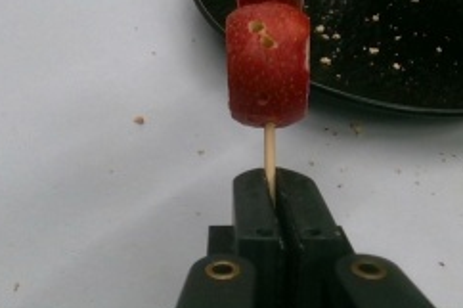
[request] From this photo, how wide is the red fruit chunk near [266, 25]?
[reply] 0.02 metres.
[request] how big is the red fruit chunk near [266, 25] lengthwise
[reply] 0.03 metres.
